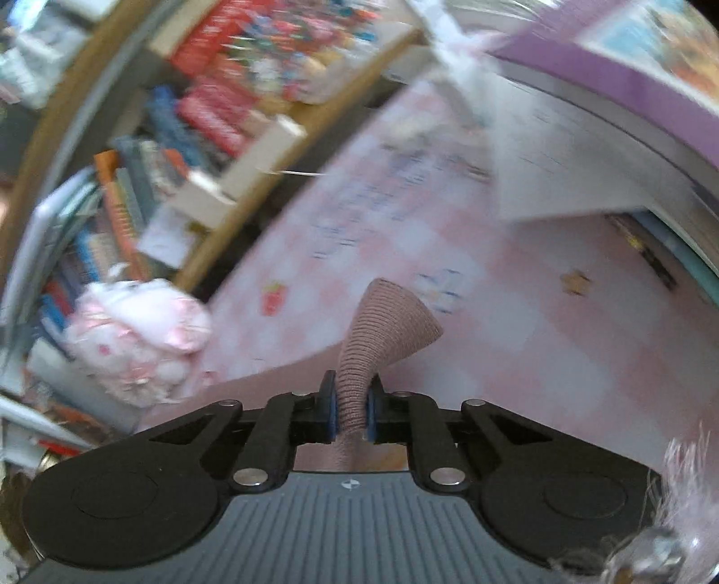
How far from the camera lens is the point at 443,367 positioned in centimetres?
18.9

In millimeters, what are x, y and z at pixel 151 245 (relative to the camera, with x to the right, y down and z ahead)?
(-283, -79, 414)

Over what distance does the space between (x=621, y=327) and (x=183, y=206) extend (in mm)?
462

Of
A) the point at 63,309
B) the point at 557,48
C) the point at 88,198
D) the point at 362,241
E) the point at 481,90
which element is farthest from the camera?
the point at 63,309

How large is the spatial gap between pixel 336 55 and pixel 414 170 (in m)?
0.23

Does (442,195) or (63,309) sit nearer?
(442,195)

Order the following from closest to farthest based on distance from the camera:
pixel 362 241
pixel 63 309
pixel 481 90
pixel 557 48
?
pixel 557 48
pixel 481 90
pixel 362 241
pixel 63 309

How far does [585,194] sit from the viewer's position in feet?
0.39

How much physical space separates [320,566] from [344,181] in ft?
1.12

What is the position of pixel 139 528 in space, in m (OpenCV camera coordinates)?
(-0.034, 0.037, 0.037)

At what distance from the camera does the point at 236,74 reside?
0.34 m

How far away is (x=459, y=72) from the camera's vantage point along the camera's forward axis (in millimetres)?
176

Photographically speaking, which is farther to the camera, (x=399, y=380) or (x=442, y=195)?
(x=442, y=195)

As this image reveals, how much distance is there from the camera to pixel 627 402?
0.11 m

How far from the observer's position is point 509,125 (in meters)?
0.16

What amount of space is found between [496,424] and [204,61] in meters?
0.47

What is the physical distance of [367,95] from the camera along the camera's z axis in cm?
55.3

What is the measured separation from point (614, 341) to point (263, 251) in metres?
0.36

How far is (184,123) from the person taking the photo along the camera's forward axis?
1.159 feet

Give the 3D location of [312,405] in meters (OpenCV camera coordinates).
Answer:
(-0.011, 0.031, 0.095)

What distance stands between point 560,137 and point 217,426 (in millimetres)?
185

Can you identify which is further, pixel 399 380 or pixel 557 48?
pixel 399 380

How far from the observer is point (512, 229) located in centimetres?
19.3
